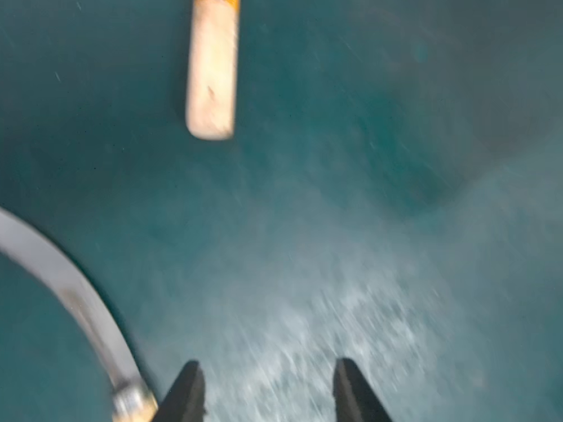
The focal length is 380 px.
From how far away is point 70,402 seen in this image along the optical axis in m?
0.19

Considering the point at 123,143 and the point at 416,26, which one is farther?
the point at 416,26

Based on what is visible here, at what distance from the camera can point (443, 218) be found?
0.782ft

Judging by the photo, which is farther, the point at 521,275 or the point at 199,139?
the point at 521,275

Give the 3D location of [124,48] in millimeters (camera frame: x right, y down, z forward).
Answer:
(-84, -82, 193)

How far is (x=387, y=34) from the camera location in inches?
8.98

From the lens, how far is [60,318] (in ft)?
0.62

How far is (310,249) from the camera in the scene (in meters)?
0.22

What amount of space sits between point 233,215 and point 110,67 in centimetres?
9.8

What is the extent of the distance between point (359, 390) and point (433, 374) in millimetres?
174

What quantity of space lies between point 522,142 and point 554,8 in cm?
9.5

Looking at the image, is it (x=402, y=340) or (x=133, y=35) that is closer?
(x=133, y=35)

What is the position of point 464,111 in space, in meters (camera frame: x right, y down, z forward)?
(0.116, -0.060, 0.241)

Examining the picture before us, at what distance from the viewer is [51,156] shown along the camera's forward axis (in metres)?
0.19

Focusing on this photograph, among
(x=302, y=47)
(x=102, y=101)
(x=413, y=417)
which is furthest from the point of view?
(x=413, y=417)

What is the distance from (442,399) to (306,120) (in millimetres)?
175

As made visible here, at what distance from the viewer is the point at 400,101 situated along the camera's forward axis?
0.23m

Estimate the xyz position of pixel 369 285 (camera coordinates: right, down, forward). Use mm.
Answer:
(51, 40, 228)

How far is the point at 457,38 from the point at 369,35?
6.2 centimetres

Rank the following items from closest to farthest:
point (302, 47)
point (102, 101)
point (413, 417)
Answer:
point (102, 101), point (302, 47), point (413, 417)

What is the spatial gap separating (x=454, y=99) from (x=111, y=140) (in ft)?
0.68

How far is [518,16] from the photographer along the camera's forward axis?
0.25 meters

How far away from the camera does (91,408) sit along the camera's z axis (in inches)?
7.69
